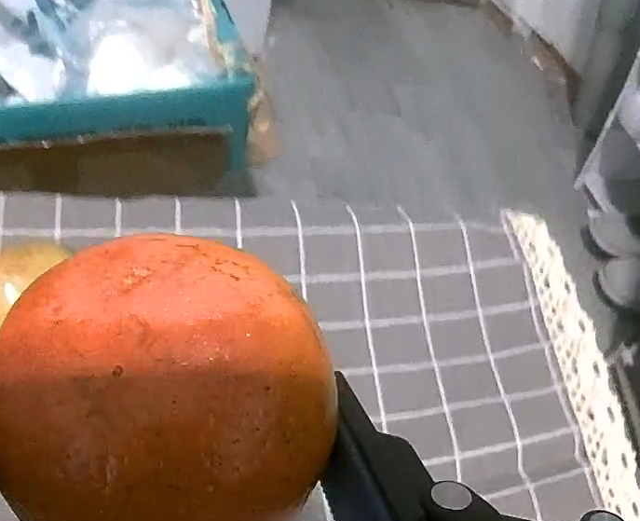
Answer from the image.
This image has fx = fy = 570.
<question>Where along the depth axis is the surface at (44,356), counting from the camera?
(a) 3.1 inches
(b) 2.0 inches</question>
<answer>a</answer>
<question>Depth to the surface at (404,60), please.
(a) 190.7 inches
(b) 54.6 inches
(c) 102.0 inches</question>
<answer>b</answer>
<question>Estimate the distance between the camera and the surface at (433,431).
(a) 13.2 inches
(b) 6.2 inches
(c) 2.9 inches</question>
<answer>a</answer>
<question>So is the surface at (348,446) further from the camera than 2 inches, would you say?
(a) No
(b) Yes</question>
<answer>b</answer>
